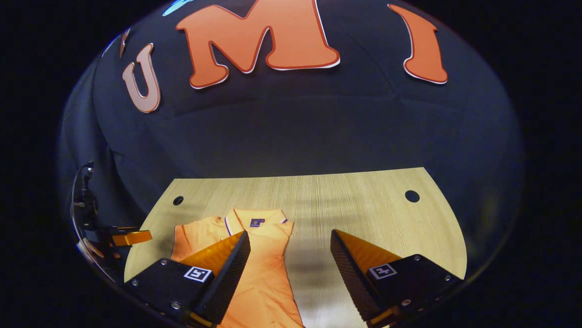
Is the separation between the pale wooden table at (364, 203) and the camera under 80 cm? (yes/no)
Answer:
Yes.
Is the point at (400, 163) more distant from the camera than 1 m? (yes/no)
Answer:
No.
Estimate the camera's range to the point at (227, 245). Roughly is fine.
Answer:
11 cm from the camera.
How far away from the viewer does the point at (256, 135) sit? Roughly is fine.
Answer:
Depth: 43 cm.
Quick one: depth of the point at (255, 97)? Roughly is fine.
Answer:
I'd say 34 cm.
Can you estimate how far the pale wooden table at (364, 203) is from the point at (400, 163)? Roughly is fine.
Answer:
Looks like 22 cm.
